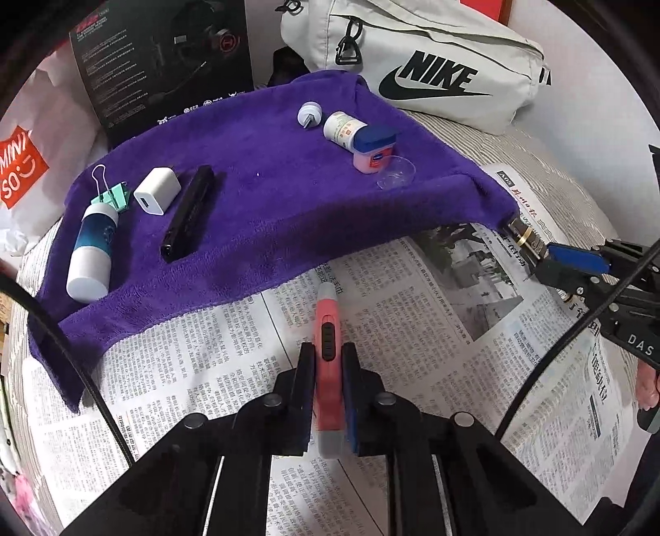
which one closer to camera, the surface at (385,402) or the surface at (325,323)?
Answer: The surface at (385,402).
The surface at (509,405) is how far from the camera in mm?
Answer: 107 mm.
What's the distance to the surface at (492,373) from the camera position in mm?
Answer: 119 mm.
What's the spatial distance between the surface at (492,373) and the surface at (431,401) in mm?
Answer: 44 mm.
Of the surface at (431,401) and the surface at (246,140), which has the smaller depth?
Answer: The surface at (431,401).
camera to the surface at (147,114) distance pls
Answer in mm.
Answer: 200 mm.
